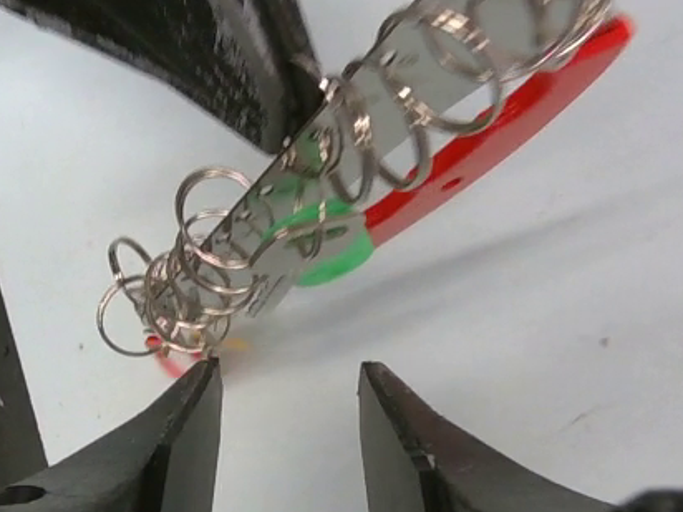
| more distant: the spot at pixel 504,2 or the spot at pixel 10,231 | the spot at pixel 10,231 |
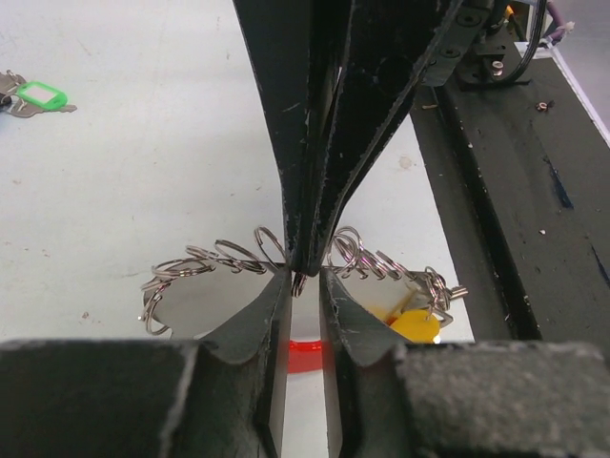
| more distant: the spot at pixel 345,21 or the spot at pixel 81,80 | the spot at pixel 81,80 |
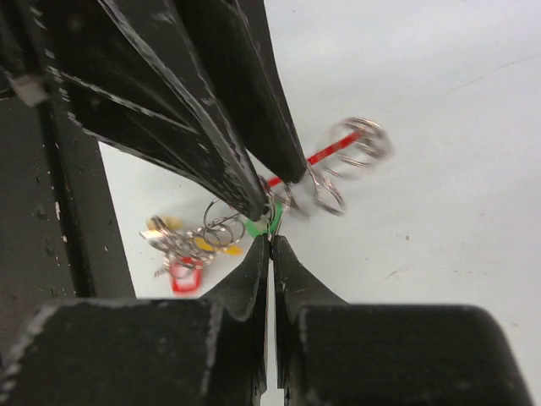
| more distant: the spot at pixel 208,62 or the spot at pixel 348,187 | the spot at pixel 348,187 |
